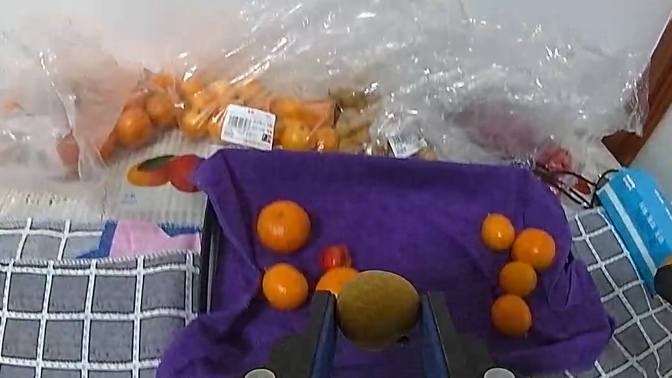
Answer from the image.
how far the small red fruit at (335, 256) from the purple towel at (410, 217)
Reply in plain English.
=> 10 centimeters
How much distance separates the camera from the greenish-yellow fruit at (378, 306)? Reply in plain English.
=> Around 11 centimeters.
